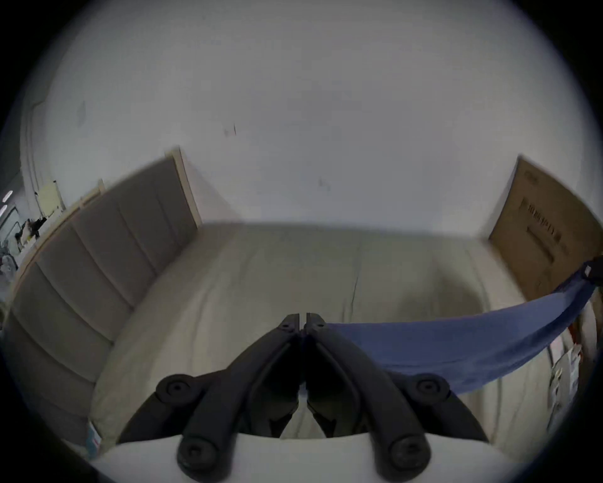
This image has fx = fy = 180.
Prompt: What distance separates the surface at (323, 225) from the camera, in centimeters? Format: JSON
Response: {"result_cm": 70}

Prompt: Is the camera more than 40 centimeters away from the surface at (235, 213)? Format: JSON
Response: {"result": true}

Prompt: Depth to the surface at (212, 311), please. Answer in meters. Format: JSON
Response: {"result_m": 0.41}

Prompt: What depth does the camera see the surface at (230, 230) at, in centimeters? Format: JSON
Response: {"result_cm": 70}

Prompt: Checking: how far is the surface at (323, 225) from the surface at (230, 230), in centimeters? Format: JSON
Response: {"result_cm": 38}

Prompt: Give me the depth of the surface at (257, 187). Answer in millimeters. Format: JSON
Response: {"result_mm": 655}

